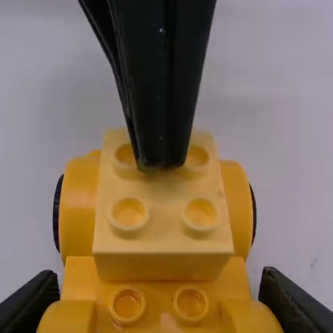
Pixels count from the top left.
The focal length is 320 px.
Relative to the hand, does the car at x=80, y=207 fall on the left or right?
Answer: Left.
